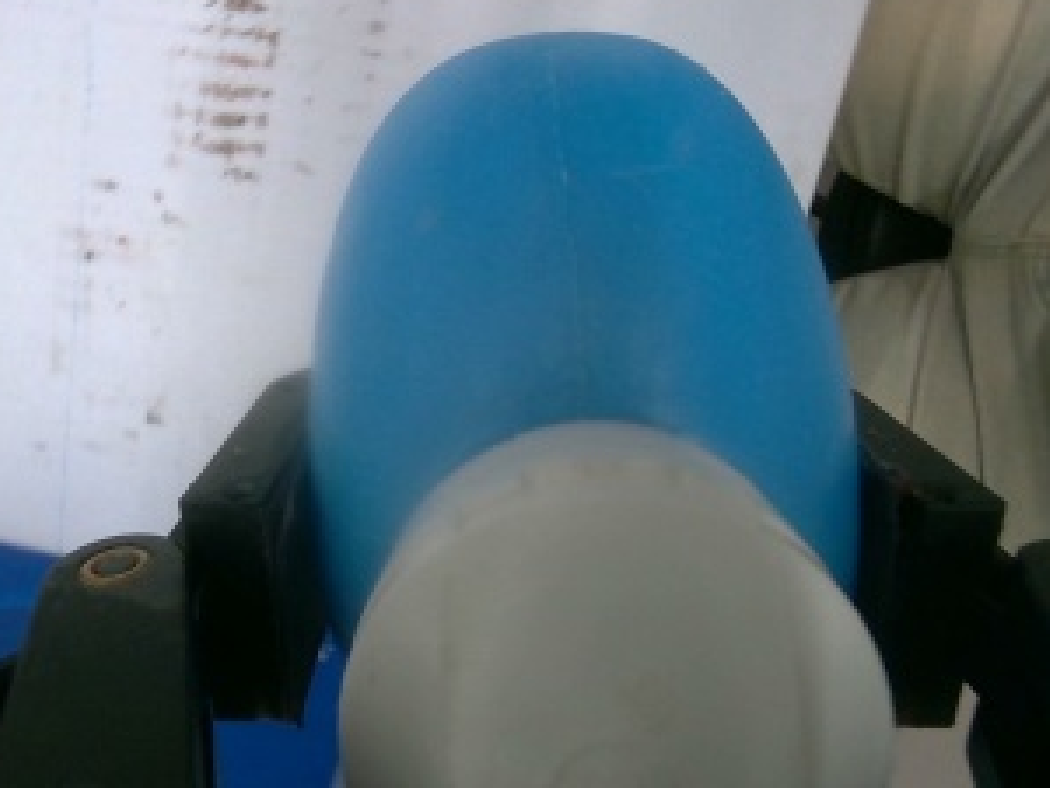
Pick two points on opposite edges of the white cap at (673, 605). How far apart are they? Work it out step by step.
Real size ≈ 3.5 cm
Edges: (369, 605), (852, 605)
Size in pixels = 852 - 369 = 483 px
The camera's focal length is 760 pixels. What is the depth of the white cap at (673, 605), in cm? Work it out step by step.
Distance from the camera = focal length * real size / size in pixels = 760 * 3.5 / 483 = 5.5 cm
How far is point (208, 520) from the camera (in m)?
0.071
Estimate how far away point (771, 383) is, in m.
0.073
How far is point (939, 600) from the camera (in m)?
0.071
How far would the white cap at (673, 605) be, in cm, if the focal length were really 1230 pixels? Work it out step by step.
Distance from the camera = focal length * real size / size in pixels = 1230 * 3.5 / 483 = 8.9 cm
